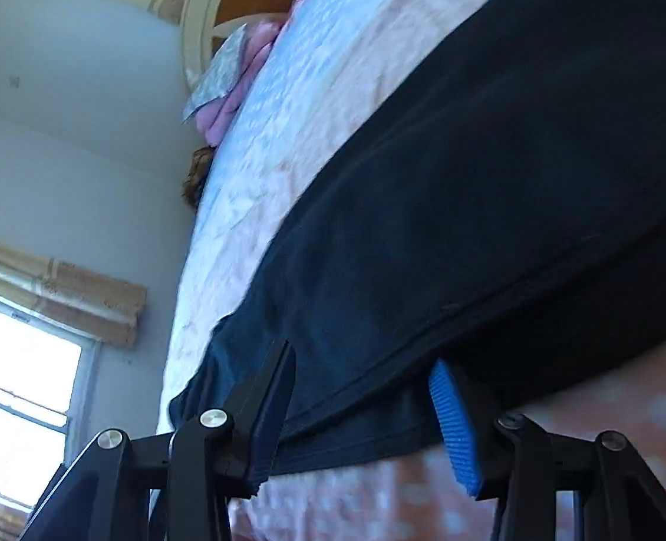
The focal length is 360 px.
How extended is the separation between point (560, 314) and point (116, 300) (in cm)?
184.0

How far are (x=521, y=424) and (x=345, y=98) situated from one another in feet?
0.872

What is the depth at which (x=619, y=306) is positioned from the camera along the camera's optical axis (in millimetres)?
64

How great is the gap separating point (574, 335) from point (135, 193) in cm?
233.9

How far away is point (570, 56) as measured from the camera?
0.237 ft

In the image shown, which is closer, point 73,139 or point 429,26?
point 429,26

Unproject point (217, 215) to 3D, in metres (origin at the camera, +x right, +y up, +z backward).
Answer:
(-0.240, 0.111, -0.717)

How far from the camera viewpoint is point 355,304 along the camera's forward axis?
0.420ft

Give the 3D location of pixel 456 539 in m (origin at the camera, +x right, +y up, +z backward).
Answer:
(0.038, -0.088, -0.089)

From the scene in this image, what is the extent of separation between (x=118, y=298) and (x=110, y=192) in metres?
0.752

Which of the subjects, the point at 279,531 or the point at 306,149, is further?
the point at 306,149

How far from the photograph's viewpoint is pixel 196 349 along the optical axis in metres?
0.559

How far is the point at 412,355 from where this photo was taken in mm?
102

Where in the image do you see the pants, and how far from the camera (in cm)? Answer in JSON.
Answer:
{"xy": [503, 214], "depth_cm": 8.7}

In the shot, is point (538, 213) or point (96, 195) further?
point (96, 195)

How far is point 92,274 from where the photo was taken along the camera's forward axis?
155.8 cm

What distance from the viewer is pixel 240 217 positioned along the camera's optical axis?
0.515 metres

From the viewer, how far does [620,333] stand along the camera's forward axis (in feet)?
0.214
